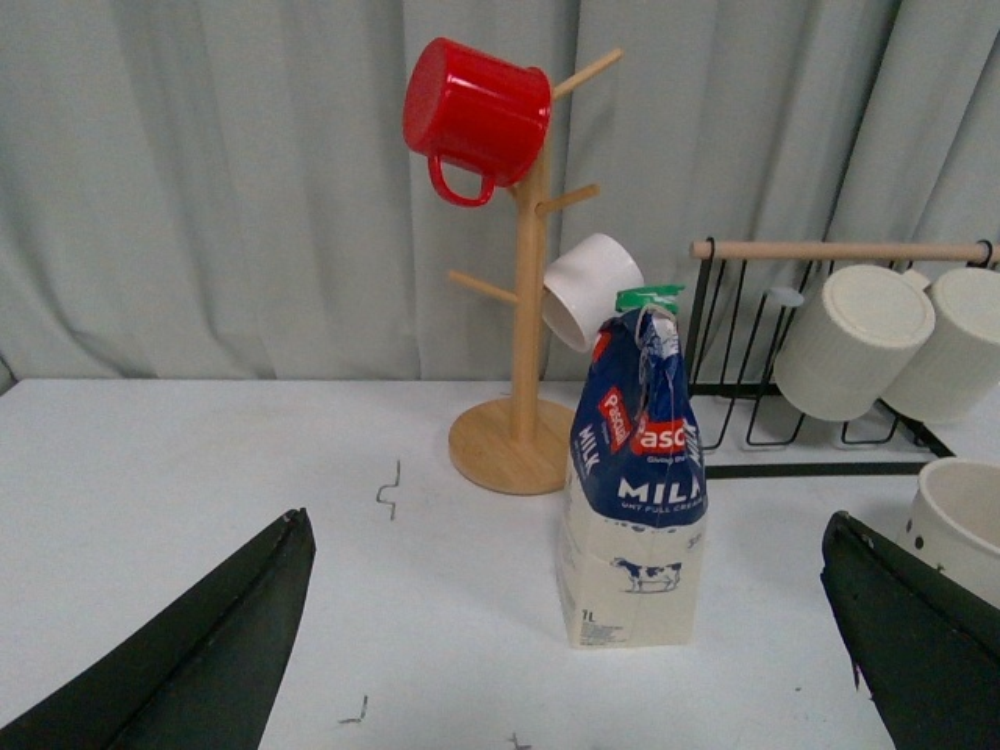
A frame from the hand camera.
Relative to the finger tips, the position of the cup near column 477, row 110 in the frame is higher.
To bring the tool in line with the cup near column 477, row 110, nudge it left.
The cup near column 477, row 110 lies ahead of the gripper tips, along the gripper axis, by 31.3 cm.
